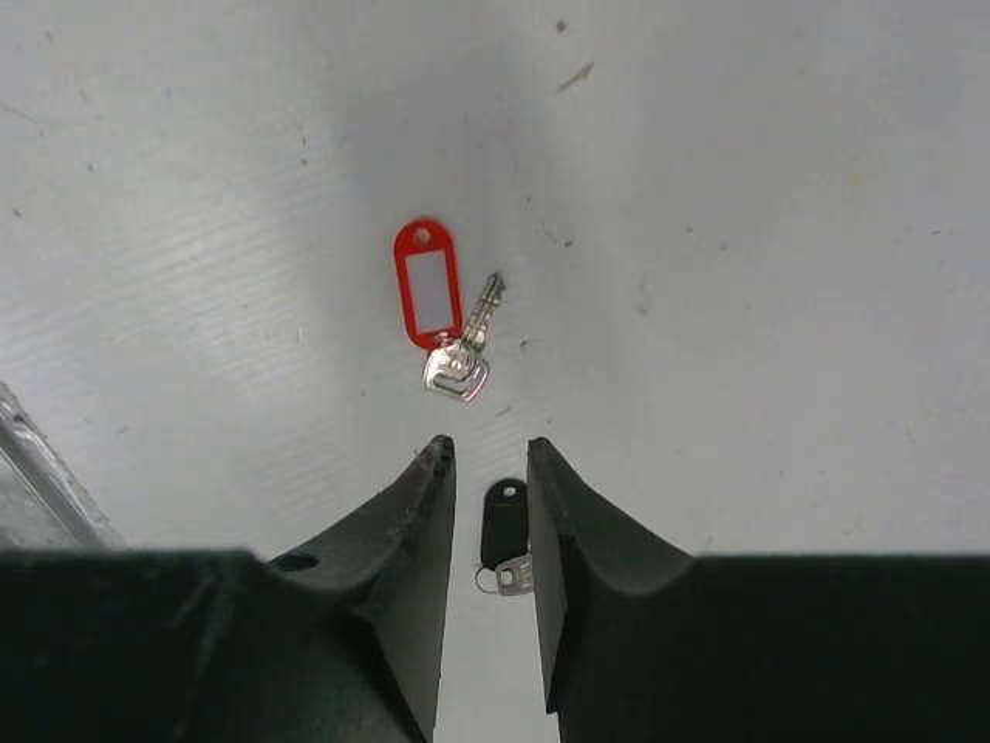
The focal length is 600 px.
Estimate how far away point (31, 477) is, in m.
0.235
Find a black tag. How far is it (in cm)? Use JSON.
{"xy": [506, 506], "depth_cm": 26.5}
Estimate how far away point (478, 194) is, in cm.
21.6
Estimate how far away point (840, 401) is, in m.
0.272
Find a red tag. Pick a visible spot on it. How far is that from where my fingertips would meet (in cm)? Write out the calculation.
Where the fingertips would meet: at (491, 447), depth ~ 14.9 cm
Red tag: at (424, 243), depth ~ 21.9 cm
Forward = object depth - fingertip depth = 21.9 - 14.9 = 7.0 cm
Right of the fingertips ~ -2.5 cm
Down from the fingertips ~ -6.6 cm
Distance = sqrt(forward**2 + right**2 + down**2) = sqrt(7.0**2 + (-2.5)**2 + (-6.6)**2) = 9.9 cm
